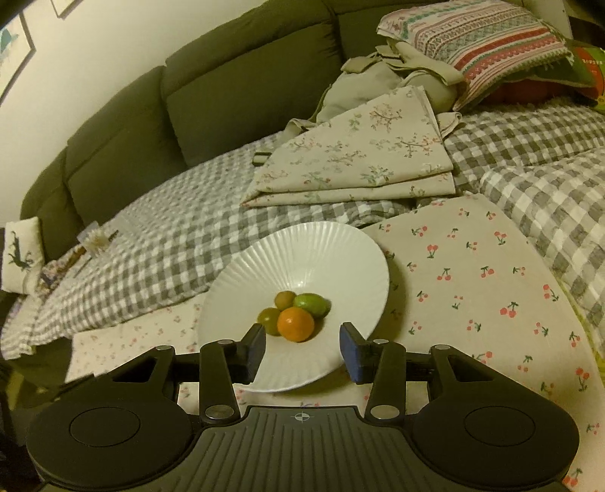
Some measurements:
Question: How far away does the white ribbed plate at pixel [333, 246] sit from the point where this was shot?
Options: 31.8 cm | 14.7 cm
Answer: 31.8 cm

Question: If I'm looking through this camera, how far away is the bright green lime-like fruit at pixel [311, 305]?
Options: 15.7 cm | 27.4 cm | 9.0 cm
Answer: 27.4 cm

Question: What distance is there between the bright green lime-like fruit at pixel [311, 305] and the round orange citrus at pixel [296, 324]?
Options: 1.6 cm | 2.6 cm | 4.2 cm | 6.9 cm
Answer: 2.6 cm

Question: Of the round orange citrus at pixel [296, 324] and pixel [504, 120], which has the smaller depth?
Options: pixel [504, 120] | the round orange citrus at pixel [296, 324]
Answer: the round orange citrus at pixel [296, 324]

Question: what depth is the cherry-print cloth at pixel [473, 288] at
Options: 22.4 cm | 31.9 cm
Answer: 22.4 cm

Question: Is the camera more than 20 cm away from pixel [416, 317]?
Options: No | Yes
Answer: Yes

